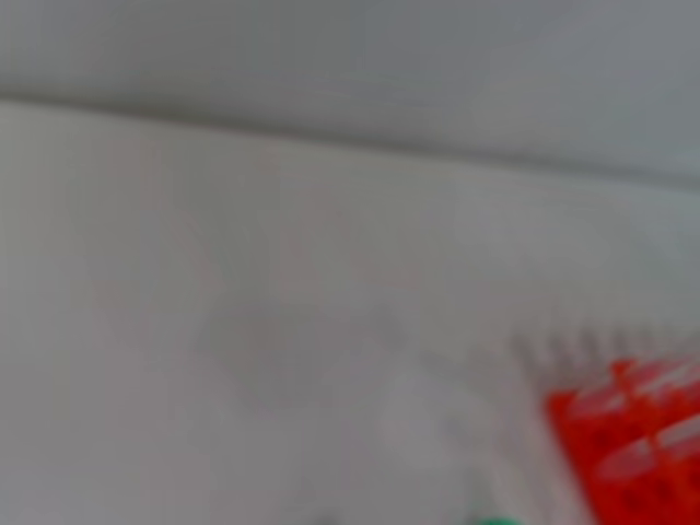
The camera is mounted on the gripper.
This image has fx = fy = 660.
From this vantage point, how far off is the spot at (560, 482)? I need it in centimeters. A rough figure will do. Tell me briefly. The range from the camera to the spot at (560, 482) is 37 cm.
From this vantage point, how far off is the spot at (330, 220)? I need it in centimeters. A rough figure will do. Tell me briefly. The range from the camera to the spot at (330, 220) is 38 cm.
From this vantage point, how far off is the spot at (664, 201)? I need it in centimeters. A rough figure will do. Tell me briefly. The range from the camera to the spot at (664, 201) is 67 cm.
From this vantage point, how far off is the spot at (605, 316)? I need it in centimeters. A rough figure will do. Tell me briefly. The range from the camera to the spot at (605, 316) is 49 cm.
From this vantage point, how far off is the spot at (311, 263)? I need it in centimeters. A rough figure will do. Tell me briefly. The range from the camera to the spot at (311, 263) is 36 cm.
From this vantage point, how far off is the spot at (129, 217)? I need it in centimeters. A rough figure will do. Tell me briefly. The range from the camera to the spot at (129, 217) is 31 cm.
